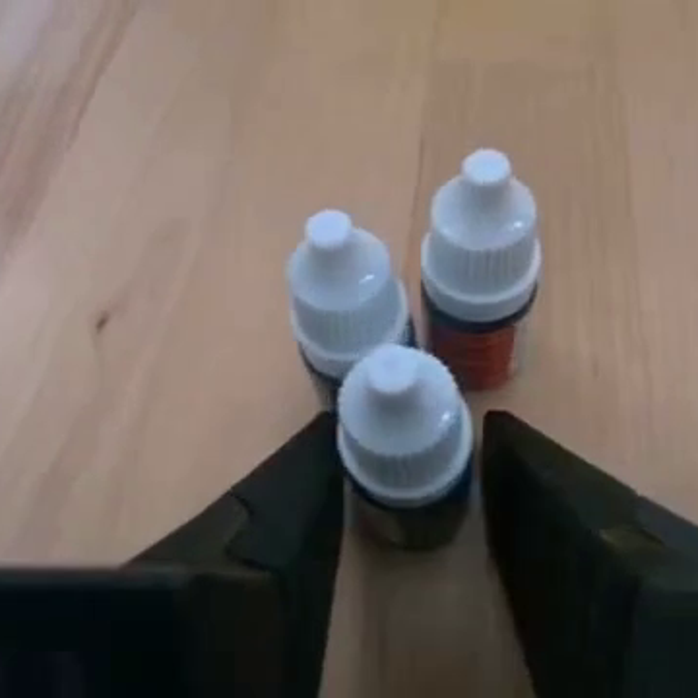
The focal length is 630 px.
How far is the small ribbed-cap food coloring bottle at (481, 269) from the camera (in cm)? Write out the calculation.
Actual size ~ 1.6 cm
Edges: (423, 269), (539, 269)
Apparent size = 539 - 423 = 116 px
Depth = focal length * actual size / apparent size = 630 * 1.6 / 116 = 8.7 cm
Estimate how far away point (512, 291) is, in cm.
8.6
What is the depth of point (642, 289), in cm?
11.4
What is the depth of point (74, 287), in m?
0.13
